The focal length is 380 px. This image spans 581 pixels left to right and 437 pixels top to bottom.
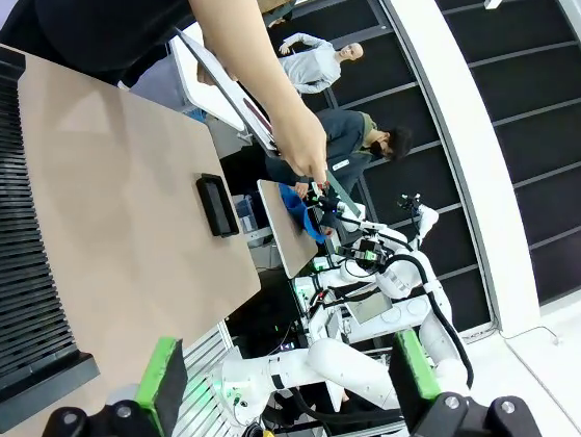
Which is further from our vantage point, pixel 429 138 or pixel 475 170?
pixel 429 138

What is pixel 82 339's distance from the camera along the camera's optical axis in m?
0.461

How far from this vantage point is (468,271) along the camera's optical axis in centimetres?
472.5

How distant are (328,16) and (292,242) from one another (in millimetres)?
3844

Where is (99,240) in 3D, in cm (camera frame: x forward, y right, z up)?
(57.2, -31.9, -3.4)

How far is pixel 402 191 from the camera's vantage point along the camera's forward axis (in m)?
4.818

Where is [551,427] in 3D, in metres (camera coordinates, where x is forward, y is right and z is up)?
(2.303, 2.247, -1.751)

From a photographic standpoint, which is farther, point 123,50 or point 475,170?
point 475,170

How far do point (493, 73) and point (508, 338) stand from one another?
11.489ft

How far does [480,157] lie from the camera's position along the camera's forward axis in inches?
167.03

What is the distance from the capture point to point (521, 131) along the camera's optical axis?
4.216 meters

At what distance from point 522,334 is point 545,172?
2161mm

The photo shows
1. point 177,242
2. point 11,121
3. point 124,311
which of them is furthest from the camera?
point 177,242

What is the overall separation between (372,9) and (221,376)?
5065mm

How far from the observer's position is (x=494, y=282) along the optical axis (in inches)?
169.49

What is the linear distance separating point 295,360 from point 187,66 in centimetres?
105.4

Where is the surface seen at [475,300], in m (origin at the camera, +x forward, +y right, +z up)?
(4.743, 2.587, -1.116)

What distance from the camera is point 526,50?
403.3 cm

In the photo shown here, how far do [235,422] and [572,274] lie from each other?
17.125 feet

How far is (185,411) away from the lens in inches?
32.92

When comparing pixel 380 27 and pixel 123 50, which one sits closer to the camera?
pixel 123 50

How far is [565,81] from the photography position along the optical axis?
12.965ft

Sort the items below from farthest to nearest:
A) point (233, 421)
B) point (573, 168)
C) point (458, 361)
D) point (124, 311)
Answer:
point (573, 168) > point (233, 421) > point (458, 361) > point (124, 311)
